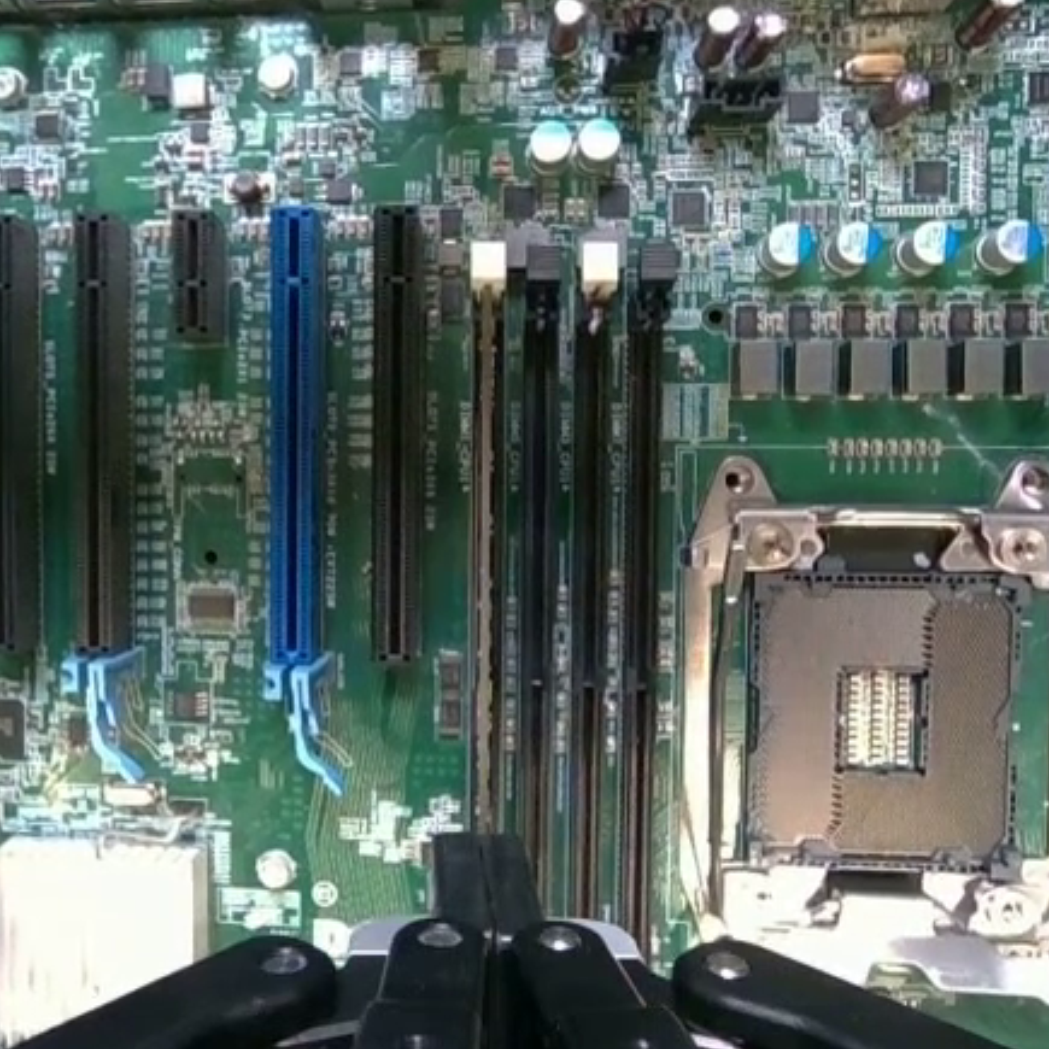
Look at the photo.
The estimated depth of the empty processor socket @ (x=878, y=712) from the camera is 18.7 cm.
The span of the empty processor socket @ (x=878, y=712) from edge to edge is 4.8 cm.
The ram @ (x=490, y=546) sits 19.2 cm from the camera.
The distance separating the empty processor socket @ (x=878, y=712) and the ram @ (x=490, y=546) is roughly 8.4 cm.
